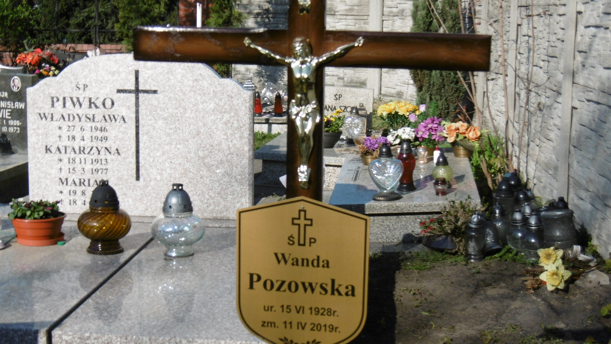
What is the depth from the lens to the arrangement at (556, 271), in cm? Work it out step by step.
Edge pixels: (553, 246), (553, 290)
Actual size parallel to the image plane ≈ 19.1 cm
Size in the image = 290 - 246 = 44 px
Focal length ≈ 1150 px
Distance from the camera = focal length × actual size / size in the image = 1150 × 19.1 / 44 = 499.2 cm
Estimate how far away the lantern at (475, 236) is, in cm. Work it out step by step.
Edge pixels: (476, 211), (476, 261)
Actual size parallel to the image plane ≈ 25.0 cm
Size in the image = 261 - 211 = 50 px
Distance from the camera = focal length × actual size / size in the image = 1150 × 25.0 / 50 = 575.0 cm
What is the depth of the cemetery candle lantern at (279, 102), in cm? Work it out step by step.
Edge pixels: (278, 91), (278, 116)
Actual size parallel to the image plane ≈ 24.0 cm
Size in the image = 116 - 91 = 25 px
Distance from the camera = focal length × actual size / size in the image = 1150 × 24.0 / 25 = 1104.0 cm
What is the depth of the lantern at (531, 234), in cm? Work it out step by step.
Edge pixels: (532, 214), (532, 259)
Actual size parallel to the image plane ≈ 21.2 cm
Size in the image = 259 - 214 = 45 px
Distance from the camera = focal length × actual size / size in the image = 1150 × 21.2 / 45 = 541.8 cm
